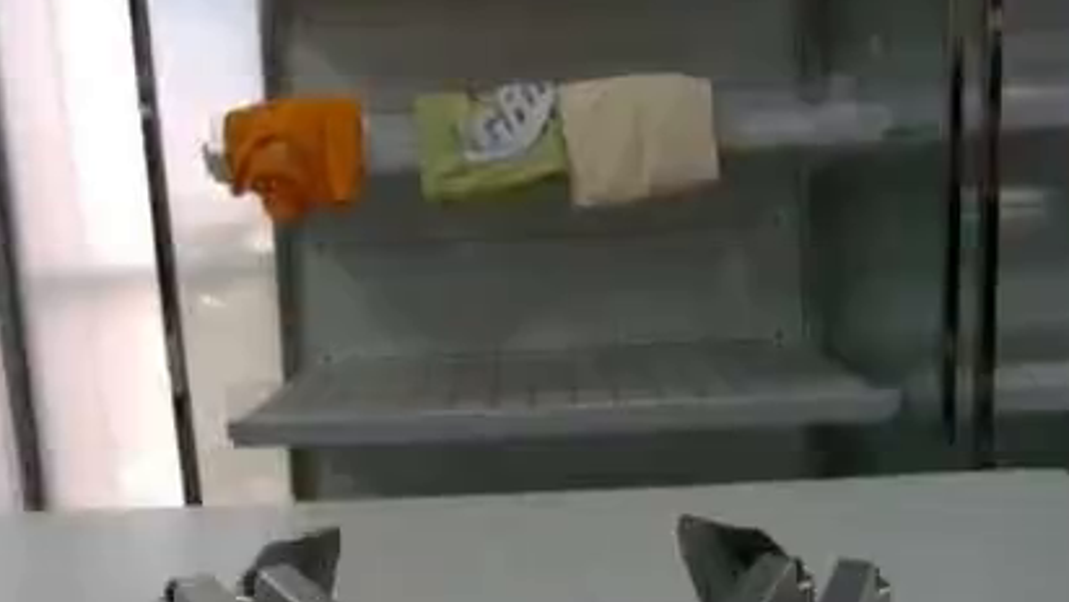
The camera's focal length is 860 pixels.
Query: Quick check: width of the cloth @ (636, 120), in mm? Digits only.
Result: 187
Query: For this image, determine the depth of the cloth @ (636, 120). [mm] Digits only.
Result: 1096
